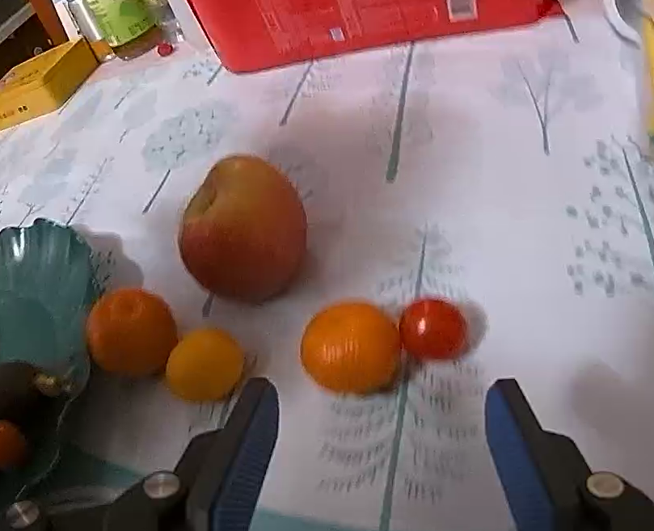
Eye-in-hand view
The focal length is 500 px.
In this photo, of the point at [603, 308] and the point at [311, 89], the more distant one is the point at [311, 89].
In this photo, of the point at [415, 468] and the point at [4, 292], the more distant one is the point at [4, 292].
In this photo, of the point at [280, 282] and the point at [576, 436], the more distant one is the point at [280, 282].
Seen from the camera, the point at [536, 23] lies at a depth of 34.2 centimetres.
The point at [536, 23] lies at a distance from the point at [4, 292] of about 46.8 centimetres.
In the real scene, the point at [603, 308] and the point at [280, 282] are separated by 14.8 centimetres, point to point.
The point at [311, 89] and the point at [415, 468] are 28.4 centimetres apart.
